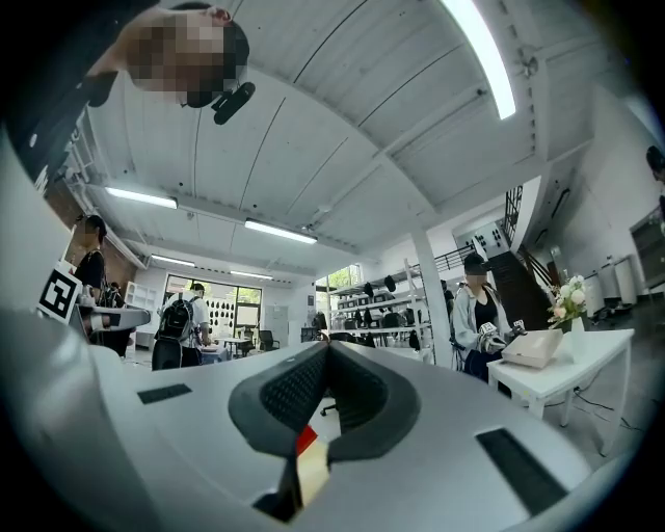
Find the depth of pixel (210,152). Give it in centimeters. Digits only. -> 132.5
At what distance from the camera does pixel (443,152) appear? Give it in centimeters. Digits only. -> 141.7
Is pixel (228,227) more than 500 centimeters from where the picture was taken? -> no
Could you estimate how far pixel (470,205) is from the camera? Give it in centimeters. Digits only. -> 189.3
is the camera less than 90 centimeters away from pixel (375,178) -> no
